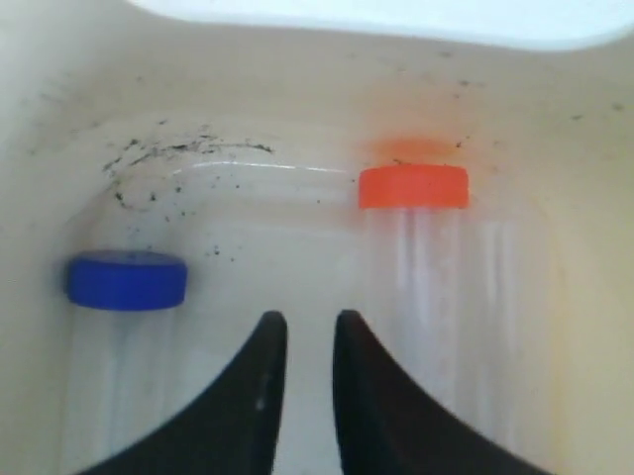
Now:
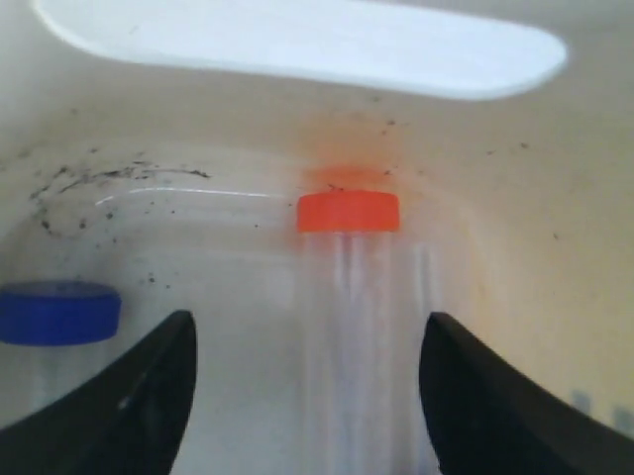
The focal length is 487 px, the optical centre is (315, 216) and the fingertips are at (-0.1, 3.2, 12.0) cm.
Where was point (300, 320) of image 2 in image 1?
[362, 297]
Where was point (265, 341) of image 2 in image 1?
[327, 318]
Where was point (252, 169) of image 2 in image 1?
[317, 143]
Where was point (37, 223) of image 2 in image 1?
[110, 194]
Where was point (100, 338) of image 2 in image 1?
[168, 306]
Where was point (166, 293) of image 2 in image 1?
[231, 266]
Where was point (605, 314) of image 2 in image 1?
out of view
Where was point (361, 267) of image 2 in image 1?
[425, 246]
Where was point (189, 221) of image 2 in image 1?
[253, 195]
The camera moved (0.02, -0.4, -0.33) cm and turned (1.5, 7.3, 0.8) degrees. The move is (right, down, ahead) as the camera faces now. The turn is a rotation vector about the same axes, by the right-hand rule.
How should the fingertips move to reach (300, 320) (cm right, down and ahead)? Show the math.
Same point in image 1: (362, 297)
Lens distortion: small
Corrected for the turn = (362, 297) rotated by (-1.5, -7.3, -0.8) degrees = (301, 310)
Parallax in y = 310 - 320 = -10 px
Pixels from centre = 310 - 216 = 94 px
Depth = (focal length * move down - pixels from centre * move ahead) / parallax = (487 * (-0.4) - 94 * (-0.33)) / (-10) = (-194.8 - (-31.02)) / (-10) = -163.78 / (-10) = 16.4 cm
Right of the camera = (x - centre x) * depth / focal length = (300 - 315) * 16.4 / 487 = -0.5 cm
Down from the camera = (y - centre y) * depth / focal length = (320 - 216) * 16.4 / 487 = 3.5 cm
Offset = (right, down, depth) - fingertips = (-0.5, 3.5, 16.4) - (-0.1, 3.2, 12.0) = (-0.4, 0.3, 4.4) cm
Between the fingers? no
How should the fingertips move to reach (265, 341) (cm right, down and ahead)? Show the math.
Same point in image 1: (327, 318)
Lens distortion: small
Corrected for the turn = (327, 318) rotated by (-1.5, -7.3, -0.8) degrees = (266, 332)
Parallax in y = 332 - 341 = -9 px, too small to triangulate
Depth by eye ~ 16.3 cm
Right of the camera = (x - centre x) * depth / focal length = (265 - 315) * 16.3 / 487 = -1.7 cm
Down from the camera = (y - centre y) * depth / focal length = (341 - 216) * 16.3 / 487 = 4.2 cm
Offset = (right, down, depth) - fingertips = (-1.7, 4.2, 16.3) - (-0.1, 3.2, 12.0) = (-1.6, 1.0, 4.3) cm
Between the fingers? no
